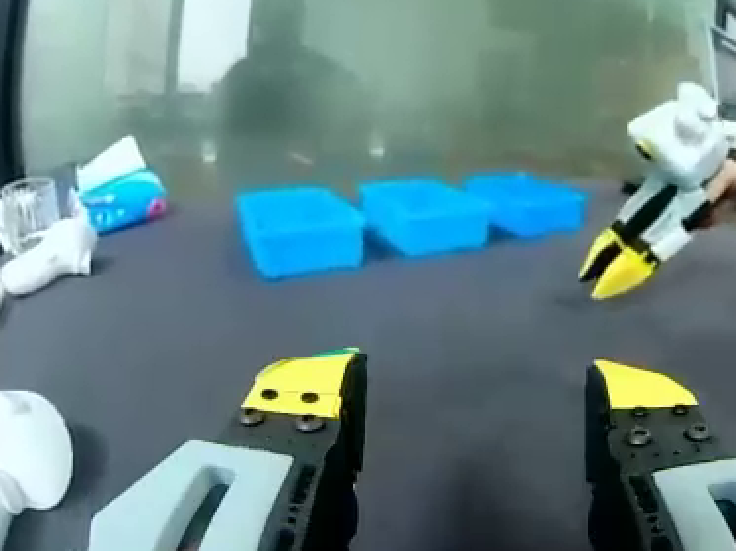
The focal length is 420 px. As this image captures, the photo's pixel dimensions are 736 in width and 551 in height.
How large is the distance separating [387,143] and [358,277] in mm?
369

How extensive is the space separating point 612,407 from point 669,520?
0.034m

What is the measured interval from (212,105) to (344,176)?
0.257 meters

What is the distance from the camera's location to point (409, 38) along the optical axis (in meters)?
0.637

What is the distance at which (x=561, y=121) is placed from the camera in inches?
31.96

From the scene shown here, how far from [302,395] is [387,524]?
11.8 centimetres

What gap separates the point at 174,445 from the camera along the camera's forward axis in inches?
8.25

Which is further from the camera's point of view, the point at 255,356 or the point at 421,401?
the point at 255,356

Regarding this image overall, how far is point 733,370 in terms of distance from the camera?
0.720 ft

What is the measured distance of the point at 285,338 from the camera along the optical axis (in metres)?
0.319

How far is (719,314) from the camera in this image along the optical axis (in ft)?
0.955

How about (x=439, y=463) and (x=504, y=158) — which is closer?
(x=439, y=463)

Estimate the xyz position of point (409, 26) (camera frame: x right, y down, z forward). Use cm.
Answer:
(5.3, -42.1, 62.6)

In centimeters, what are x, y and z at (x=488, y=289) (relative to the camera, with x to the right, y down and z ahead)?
(11.3, 1.4, 38.8)

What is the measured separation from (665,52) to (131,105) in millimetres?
1316

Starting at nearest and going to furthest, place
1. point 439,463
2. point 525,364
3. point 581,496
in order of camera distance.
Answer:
1. point 581,496
2. point 439,463
3. point 525,364

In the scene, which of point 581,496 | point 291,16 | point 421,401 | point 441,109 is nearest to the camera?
point 581,496

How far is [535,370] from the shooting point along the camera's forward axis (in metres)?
0.270

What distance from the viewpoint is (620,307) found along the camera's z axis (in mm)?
335

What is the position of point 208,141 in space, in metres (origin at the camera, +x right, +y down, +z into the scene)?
(-0.262, -0.192, 0.607)

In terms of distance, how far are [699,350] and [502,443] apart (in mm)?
189

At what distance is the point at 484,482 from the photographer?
189 mm

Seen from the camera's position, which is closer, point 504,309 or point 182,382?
point 182,382
